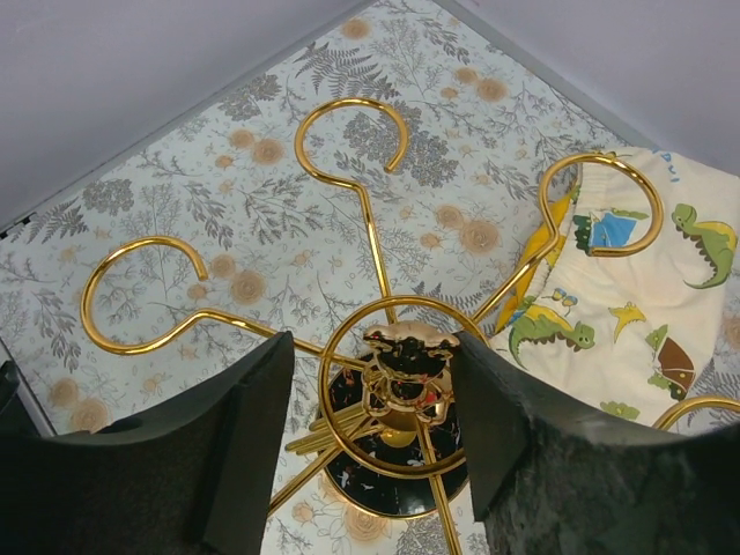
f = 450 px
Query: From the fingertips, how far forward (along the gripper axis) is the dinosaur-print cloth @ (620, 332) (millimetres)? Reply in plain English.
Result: Roughly 157 millimeters ahead of the tips.
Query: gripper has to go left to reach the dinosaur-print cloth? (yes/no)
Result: no
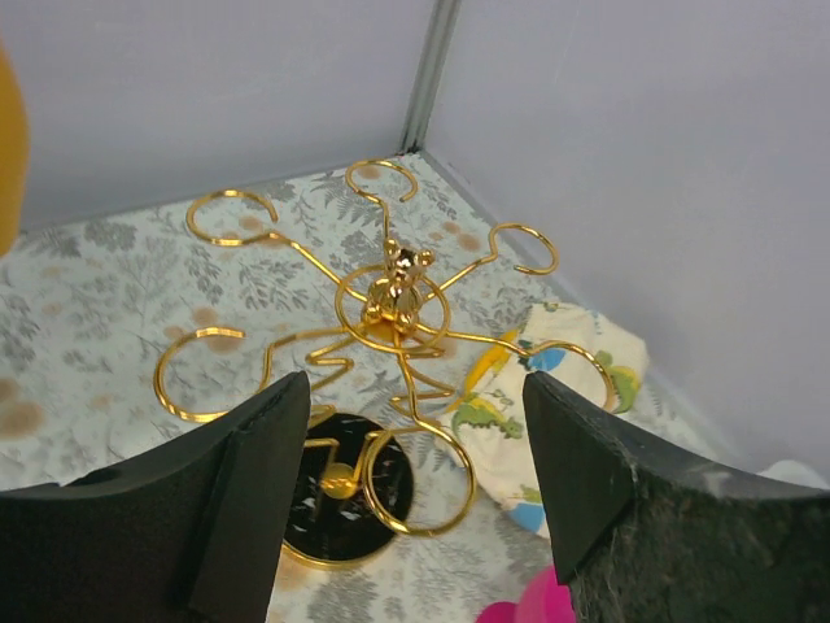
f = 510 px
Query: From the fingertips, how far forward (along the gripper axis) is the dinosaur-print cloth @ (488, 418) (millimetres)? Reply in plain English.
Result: Roughly 184 millimeters ahead of the tips.
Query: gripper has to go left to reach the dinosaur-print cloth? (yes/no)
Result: no
